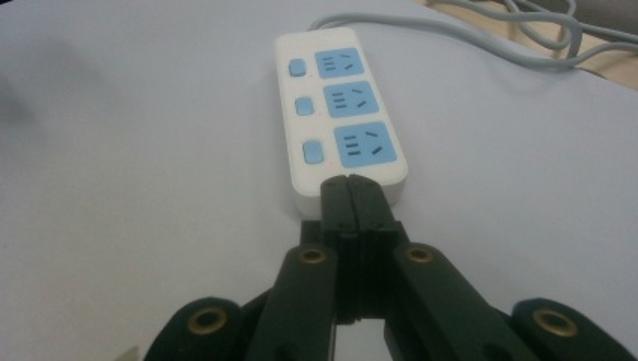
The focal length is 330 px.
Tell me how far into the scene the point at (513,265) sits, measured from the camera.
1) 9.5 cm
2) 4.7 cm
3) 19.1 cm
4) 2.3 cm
3)
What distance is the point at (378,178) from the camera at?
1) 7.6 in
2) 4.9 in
1)
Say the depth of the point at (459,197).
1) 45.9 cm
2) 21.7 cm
2)
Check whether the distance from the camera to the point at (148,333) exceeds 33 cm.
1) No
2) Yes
1)
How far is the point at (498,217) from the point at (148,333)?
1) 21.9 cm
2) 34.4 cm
1)
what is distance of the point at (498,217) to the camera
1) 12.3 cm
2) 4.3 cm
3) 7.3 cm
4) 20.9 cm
4)
